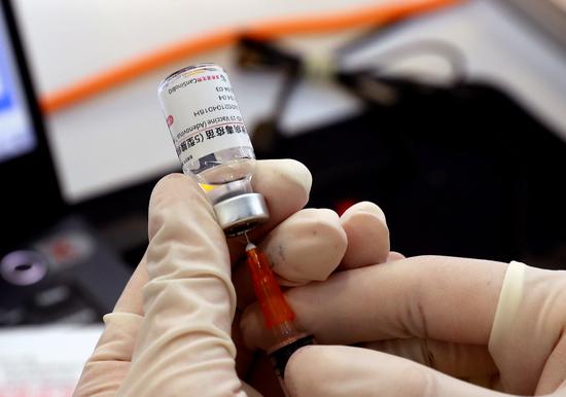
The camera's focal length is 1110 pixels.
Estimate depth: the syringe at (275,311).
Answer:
24.6 centimeters
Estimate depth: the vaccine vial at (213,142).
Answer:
23.3 centimeters
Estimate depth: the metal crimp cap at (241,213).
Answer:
23.8 centimeters
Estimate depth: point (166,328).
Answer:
23.2 centimeters
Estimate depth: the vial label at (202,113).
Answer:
23.4 centimeters
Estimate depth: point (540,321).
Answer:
23.8 centimeters
